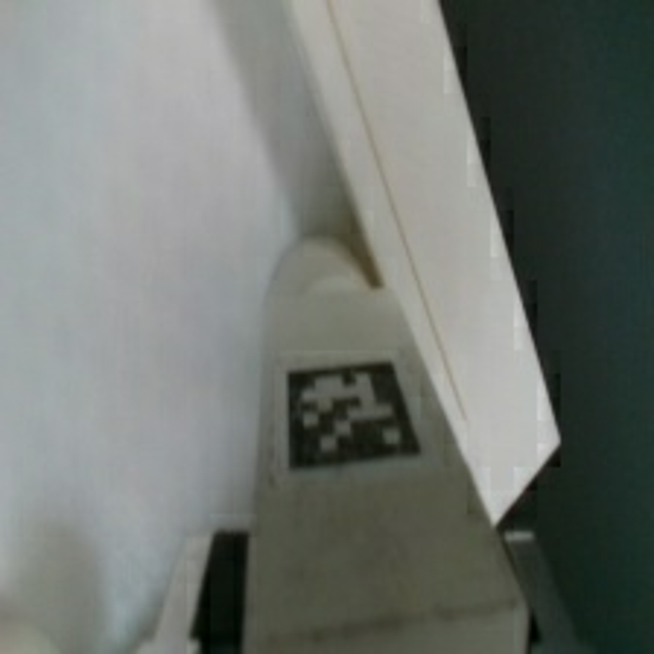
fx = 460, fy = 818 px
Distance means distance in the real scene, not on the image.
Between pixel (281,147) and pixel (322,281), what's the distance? 2.4 cm
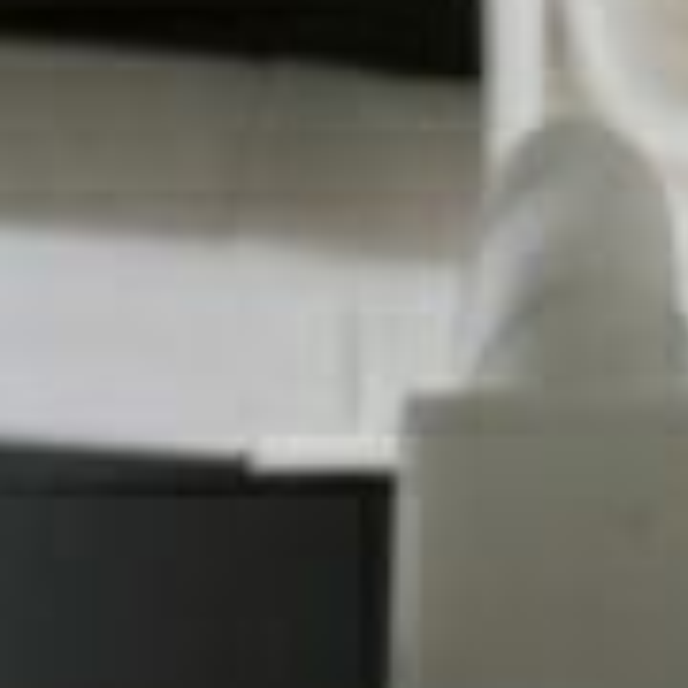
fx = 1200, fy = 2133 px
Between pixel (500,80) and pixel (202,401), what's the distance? 5.0 cm
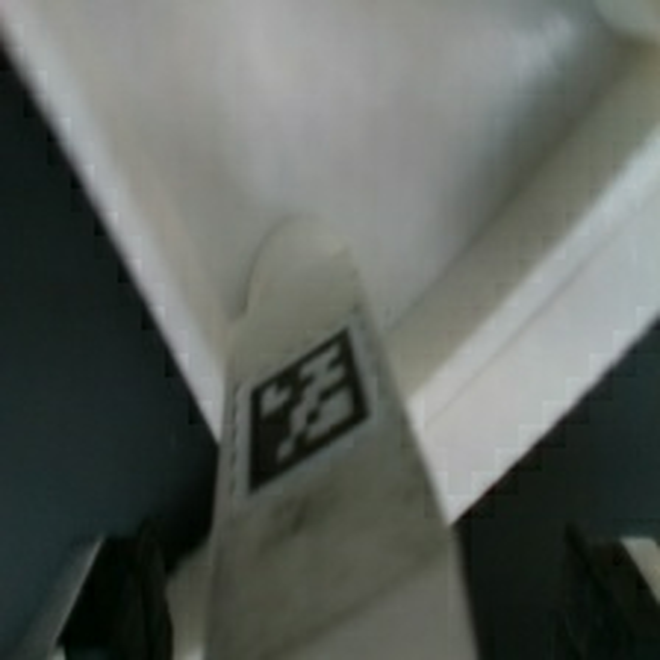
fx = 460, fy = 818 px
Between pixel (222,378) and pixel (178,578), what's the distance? 6.2 cm
